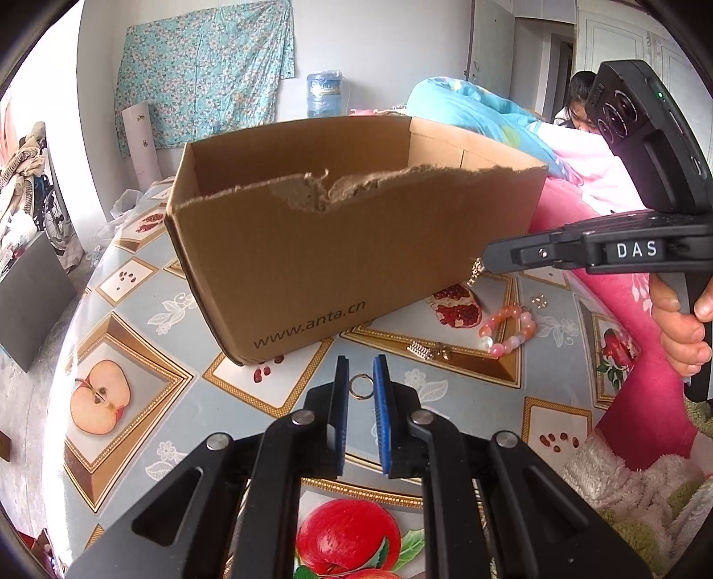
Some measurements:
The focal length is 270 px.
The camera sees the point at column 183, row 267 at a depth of 103 millimetres.
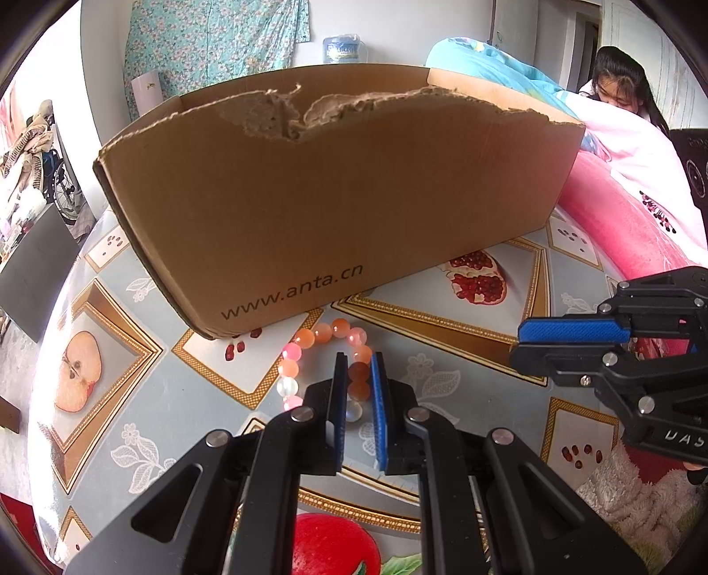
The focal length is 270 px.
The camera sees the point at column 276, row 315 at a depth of 144 millimetres.
